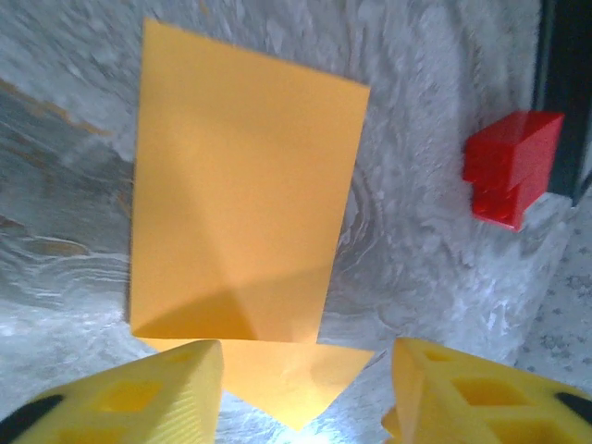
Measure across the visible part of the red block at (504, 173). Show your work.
Actual size ≈ 8.5 cm
Edge pixels: (493, 222), (519, 111)
Size in pixels = √((519 − 493)² + (222 − 111)²) = 114 px
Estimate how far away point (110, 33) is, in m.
0.10
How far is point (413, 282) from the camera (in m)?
0.26
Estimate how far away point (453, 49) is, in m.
0.20
